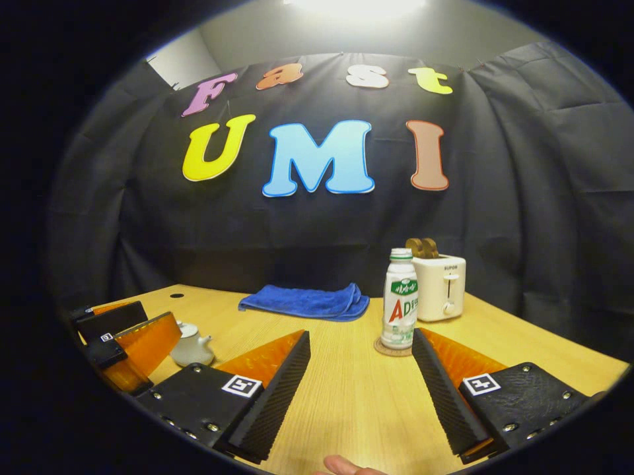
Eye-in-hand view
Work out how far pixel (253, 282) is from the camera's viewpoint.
659 millimeters

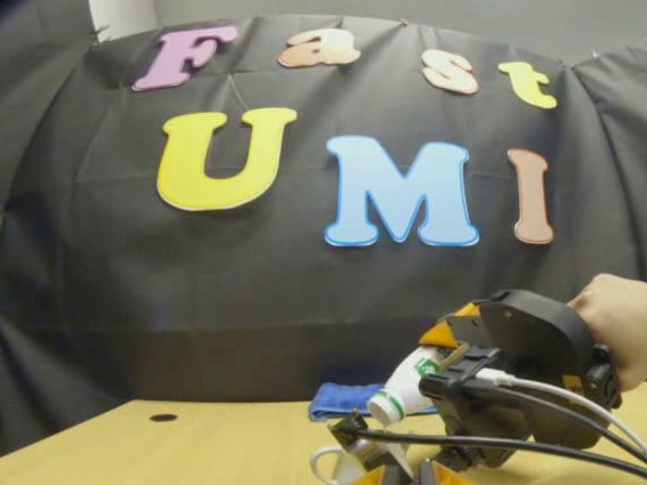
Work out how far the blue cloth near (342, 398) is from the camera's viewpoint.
644 millimeters

